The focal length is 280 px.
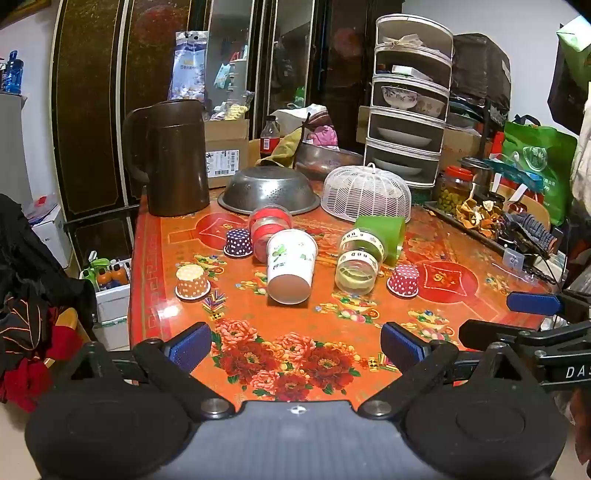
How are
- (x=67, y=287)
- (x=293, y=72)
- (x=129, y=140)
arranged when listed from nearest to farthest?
1. (x=129, y=140)
2. (x=67, y=287)
3. (x=293, y=72)

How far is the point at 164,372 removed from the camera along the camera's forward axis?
0.073 m

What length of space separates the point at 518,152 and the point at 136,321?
131.6 centimetres

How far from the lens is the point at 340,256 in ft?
1.228

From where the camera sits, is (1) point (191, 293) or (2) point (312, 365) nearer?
(2) point (312, 365)

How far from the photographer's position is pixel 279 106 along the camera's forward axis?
1196 mm

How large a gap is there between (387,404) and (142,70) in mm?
1260

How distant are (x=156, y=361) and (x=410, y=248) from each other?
517 mm

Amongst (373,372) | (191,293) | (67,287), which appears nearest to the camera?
(373,372)

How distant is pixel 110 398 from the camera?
5.2 centimetres

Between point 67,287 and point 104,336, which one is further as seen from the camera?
point 104,336

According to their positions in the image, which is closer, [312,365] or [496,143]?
[312,365]

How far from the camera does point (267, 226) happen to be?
1.314 feet

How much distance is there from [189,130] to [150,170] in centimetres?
12.1

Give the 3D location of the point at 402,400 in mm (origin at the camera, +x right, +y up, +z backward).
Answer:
(28, -36, -61)

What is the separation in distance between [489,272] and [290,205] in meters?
0.461

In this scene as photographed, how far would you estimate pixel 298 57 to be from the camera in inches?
42.67

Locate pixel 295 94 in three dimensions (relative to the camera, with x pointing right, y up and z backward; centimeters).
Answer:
(0.1, 83.5, -120.3)

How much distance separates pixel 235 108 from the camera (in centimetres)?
71.3

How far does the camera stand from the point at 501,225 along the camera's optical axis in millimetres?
534

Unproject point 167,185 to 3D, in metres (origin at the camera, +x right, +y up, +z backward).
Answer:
(-0.278, 0.166, -0.541)

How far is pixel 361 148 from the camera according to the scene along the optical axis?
1.464 m

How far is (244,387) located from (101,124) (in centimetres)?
115.8
